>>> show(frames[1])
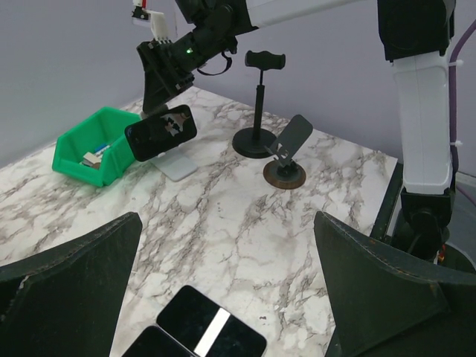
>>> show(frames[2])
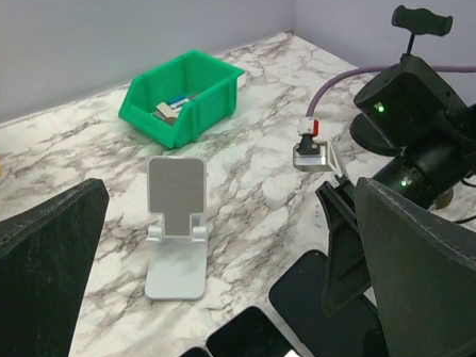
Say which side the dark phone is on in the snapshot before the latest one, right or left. left
